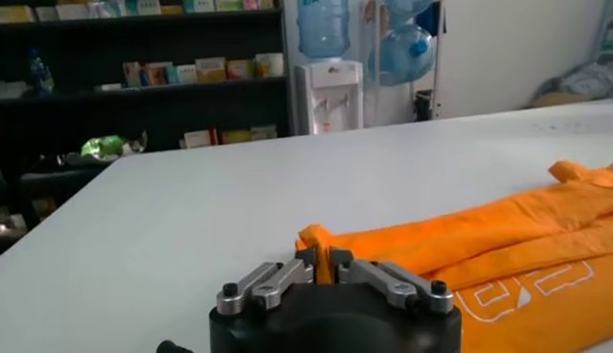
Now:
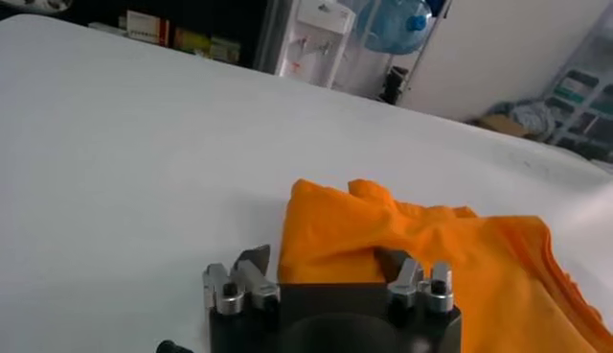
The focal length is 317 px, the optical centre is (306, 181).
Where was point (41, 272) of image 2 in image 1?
[159, 291]
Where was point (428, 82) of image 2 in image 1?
[457, 92]
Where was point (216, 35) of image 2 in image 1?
[254, 125]
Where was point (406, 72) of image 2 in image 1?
[430, 91]
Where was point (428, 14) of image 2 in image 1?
[428, 37]
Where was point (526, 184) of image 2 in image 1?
[552, 145]
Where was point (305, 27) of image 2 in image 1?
[322, 90]
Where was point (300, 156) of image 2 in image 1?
[321, 186]
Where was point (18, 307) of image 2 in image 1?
[151, 309]
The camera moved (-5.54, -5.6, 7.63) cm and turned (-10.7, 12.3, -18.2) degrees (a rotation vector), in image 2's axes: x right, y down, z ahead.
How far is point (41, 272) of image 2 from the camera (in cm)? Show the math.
Same point in image 1: (159, 291)
Lens distortion: small
Without the rotation = (159, 291) rotated by (10.7, -12.3, 18.2) degrees = (52, 172)
Shift in y = 172 - 272 = -100 px
Pixels from centre = 172 - 181 = -9 px
Depth = (focal length * move down - pixels from centre * move ahead) / shift = (317 * (-5.6) - (-9) * 7.63) / (-100) = (-1775.2 - (-68.67)) / (-100) = -1706.53 / (-100) = 17.1 cm
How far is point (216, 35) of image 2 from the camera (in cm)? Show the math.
Same point in image 1: (254, 125)
Lens distortion: small
Without the rotation = (254, 125) rotated by (10.7, -12.3, 18.2) degrees = (209, 30)
Shift in x = 209 - 216 = -7 px, too small to triangulate
Estimated depth: about 160.9 cm
